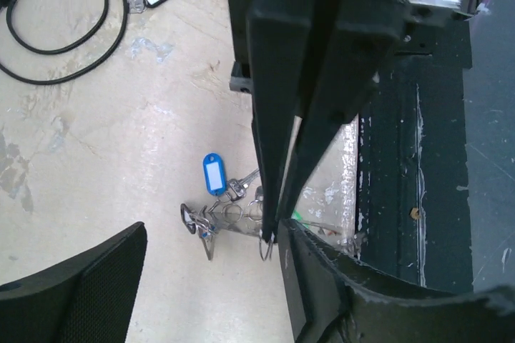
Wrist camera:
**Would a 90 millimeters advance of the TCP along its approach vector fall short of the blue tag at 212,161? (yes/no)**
Yes

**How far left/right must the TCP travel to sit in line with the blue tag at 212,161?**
14 millimeters to the left, more or less.

